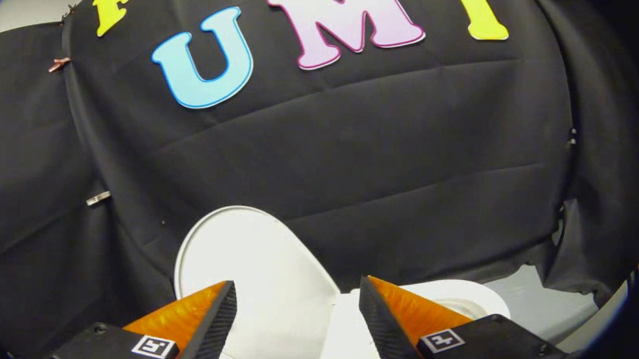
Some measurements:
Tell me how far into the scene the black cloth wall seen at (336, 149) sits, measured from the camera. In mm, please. 720 mm, roughly.
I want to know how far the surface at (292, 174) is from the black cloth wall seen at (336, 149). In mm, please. approx 158 mm
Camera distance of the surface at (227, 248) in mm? I'd estimate 392 mm.
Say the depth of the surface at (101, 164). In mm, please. Estimated at 735 mm.
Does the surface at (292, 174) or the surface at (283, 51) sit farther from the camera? The surface at (292, 174).
